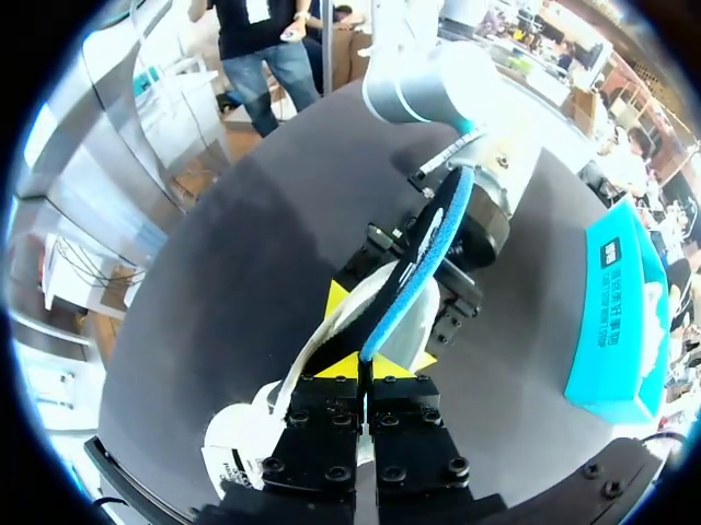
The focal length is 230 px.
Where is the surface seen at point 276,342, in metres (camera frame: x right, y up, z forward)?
(-0.097, -0.080, 0.226)

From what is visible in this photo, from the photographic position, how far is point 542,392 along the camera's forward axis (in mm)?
221

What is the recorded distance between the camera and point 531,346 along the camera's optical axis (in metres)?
0.24

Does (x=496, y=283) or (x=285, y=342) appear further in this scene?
(x=496, y=283)

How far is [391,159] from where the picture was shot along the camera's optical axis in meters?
0.33

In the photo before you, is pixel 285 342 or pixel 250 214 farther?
pixel 250 214

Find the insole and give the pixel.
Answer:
[435, 243]

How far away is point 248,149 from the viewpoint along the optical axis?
1.29 m

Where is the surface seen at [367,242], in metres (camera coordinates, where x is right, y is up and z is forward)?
(0.001, 0.025, 0.212)

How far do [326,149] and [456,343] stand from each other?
0.33 meters

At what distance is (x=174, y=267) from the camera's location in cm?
24.1

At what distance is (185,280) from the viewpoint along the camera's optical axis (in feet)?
0.78

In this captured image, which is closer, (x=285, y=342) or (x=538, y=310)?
(x=285, y=342)

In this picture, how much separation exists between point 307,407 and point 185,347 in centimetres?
24.9

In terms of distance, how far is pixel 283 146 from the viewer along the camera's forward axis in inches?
12.79

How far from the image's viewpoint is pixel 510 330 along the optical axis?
0.25 m

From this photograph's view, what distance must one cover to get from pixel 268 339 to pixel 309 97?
3.440 ft

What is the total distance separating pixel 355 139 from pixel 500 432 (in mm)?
486
